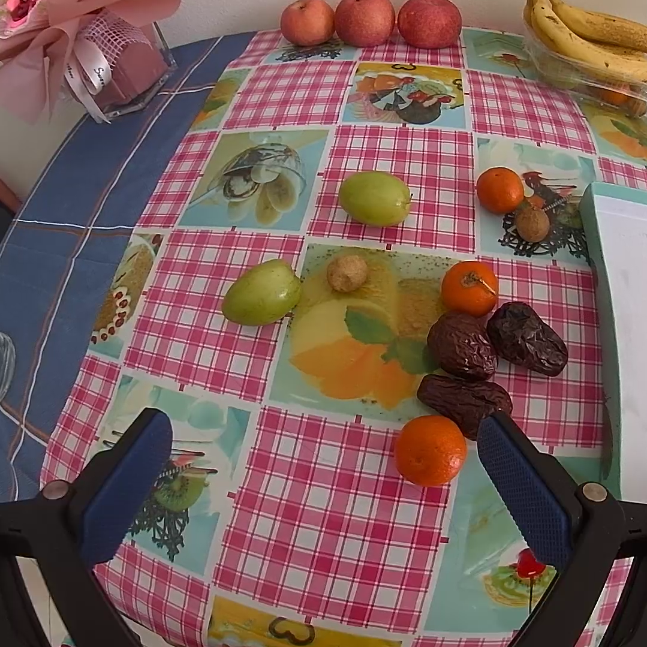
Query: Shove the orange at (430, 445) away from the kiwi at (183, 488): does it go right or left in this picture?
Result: right
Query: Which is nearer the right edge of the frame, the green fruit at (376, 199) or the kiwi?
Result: the green fruit
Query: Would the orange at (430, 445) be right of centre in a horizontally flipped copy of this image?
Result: no
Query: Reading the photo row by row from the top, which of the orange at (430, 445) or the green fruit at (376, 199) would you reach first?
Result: the green fruit
